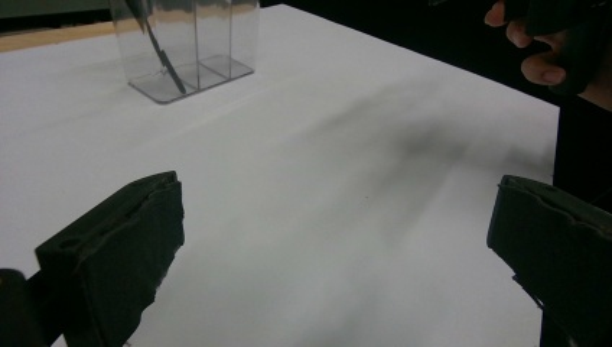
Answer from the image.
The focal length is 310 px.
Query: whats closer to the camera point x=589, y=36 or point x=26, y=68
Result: point x=589, y=36
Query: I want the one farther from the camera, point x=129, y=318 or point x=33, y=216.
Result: point x=33, y=216
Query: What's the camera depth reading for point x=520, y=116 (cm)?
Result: 39.7
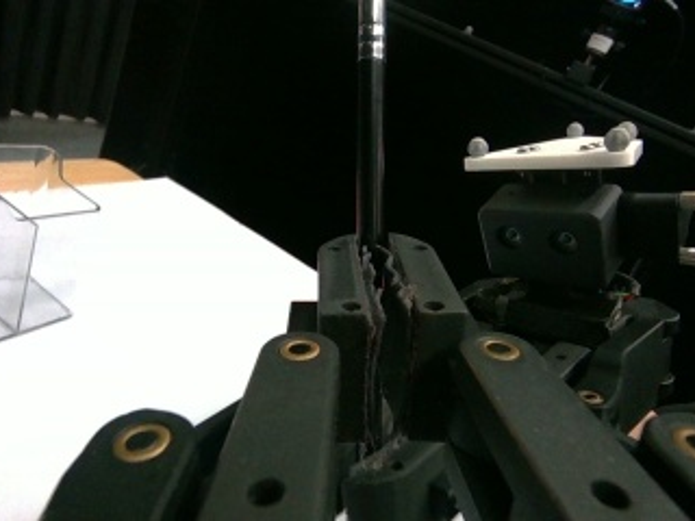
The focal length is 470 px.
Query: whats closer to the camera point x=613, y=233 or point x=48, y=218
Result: point x=613, y=233
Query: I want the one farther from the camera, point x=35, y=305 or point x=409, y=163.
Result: point x=409, y=163
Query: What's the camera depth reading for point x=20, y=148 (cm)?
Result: 28.0
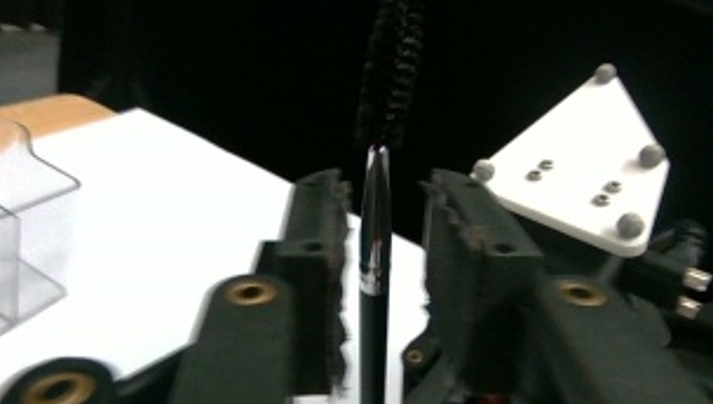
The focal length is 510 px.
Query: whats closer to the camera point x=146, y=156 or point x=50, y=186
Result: point x=50, y=186
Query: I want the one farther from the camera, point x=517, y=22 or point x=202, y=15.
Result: point x=202, y=15
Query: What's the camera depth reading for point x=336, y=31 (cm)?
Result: 118.2
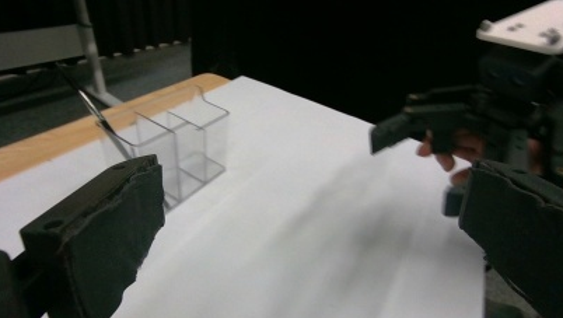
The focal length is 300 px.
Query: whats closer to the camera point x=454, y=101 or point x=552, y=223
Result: point x=552, y=223
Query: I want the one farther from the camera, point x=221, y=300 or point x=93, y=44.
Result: point x=93, y=44
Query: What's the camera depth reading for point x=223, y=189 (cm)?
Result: 37.7
